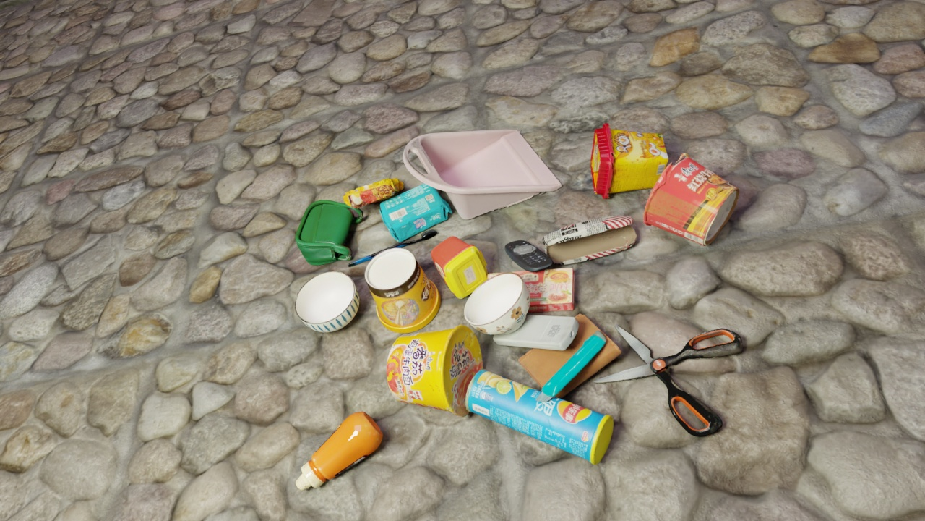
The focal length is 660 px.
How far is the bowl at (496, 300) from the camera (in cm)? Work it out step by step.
Edges: (464, 306), (529, 306)
Actual size ≈ 10.7 cm
Size in pixels = 529 - 464 = 65 px
Depth = focal length · actual size / size in pixels = 660 · 10.7 / 65 = 108.6 cm
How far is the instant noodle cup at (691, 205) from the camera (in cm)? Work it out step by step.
Edges: (655, 183), (724, 226)
Actual size ≈ 13.6 cm
Size in pixels = √((724 - 655)² + (226 - 183)²) = 81 px
Depth = focal length · actual size / size in pixels = 660 · 13.6 / 81 = 110.8 cm
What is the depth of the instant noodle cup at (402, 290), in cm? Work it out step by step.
Edges: (373, 257), (424, 326)
Actual size ≈ 15.2 cm
Size in pixels = √((424 - 373)² + (326 - 257)²) = 86 px
Depth = focal length · actual size / size in pixels = 660 · 15.2 / 86 = 116.7 cm
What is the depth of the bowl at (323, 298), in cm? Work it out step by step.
Edges: (295, 302), (359, 302)
Actual size ≈ 11.9 cm
Size in pixels = 359 - 295 = 64 px
Depth = focal length · actual size / size in pixels = 660 · 11.9 / 64 = 122.7 cm
